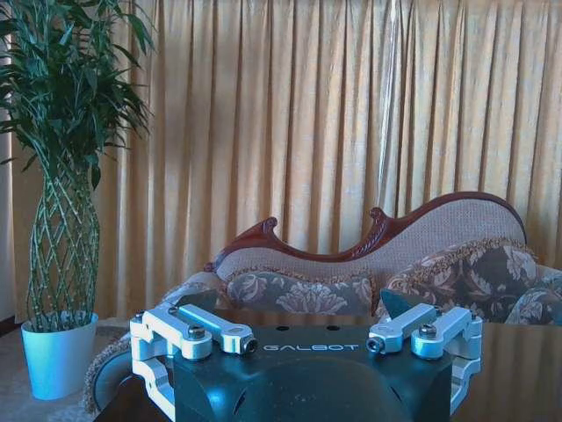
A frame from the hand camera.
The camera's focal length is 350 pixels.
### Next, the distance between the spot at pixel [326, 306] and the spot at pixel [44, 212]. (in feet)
Approximately 4.6 ft

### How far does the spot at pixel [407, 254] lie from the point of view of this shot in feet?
Approximately 5.8 ft

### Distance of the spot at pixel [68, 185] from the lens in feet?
Approximately 5.5 ft

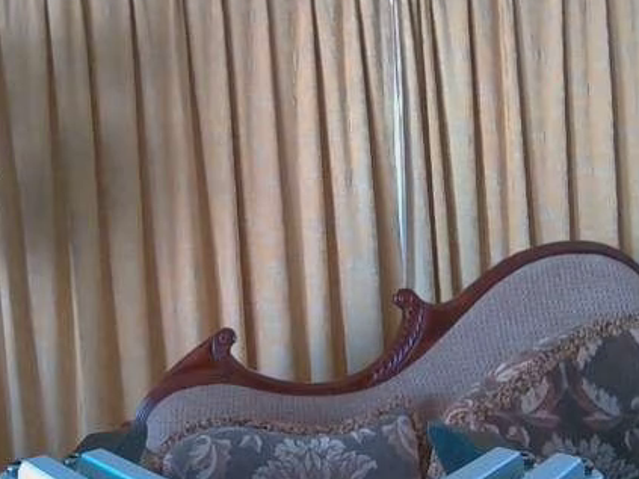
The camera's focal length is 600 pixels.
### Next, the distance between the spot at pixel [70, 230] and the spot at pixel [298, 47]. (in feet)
Approximately 3.7 ft

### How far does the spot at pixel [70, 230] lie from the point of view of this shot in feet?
Approximately 7.4 ft

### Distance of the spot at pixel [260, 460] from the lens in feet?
Approximately 4.8 ft

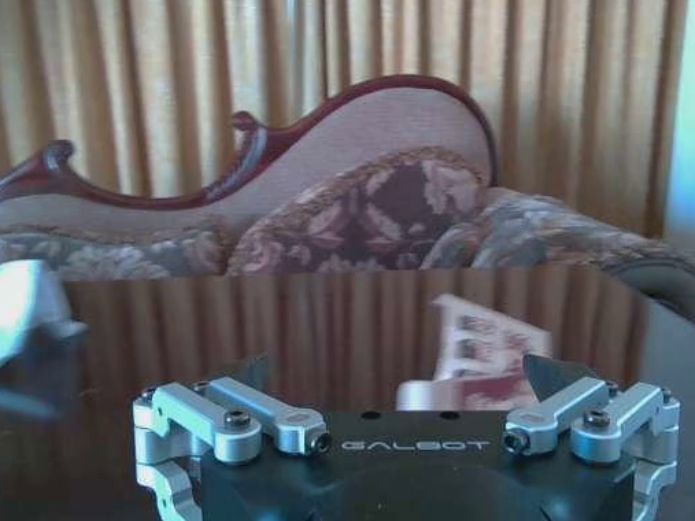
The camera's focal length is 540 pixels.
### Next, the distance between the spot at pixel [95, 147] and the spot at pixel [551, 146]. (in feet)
Approximately 6.3 ft

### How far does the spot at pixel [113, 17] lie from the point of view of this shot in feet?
Approximately 6.8 ft

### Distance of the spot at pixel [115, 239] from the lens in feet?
Approximately 5.1 ft

